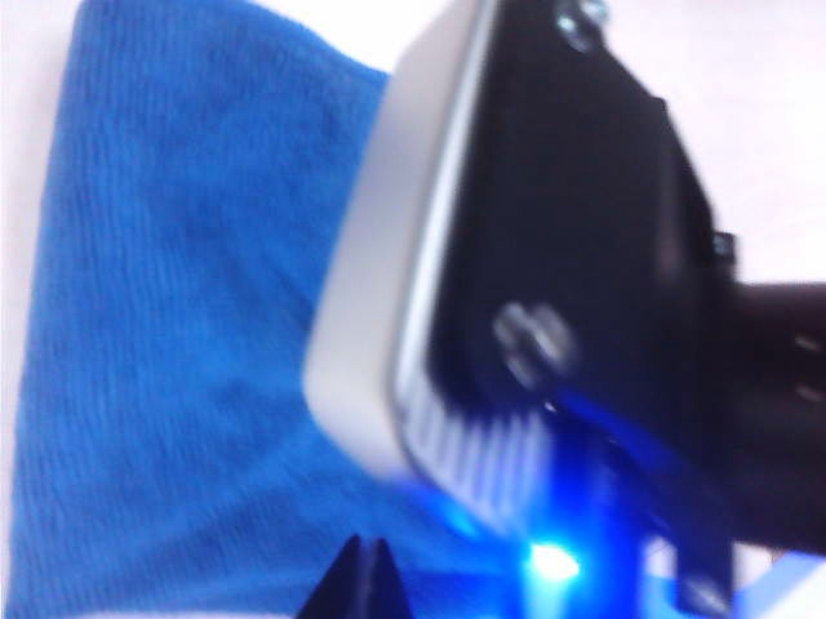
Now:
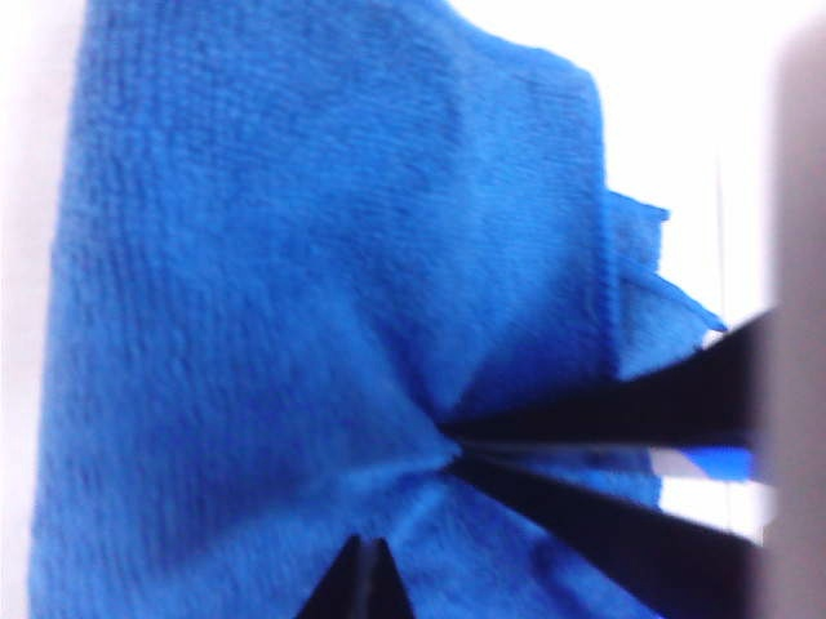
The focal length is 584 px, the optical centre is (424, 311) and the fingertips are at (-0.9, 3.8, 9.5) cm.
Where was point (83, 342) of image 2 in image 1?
[58, 251]
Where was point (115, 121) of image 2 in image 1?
[82, 109]
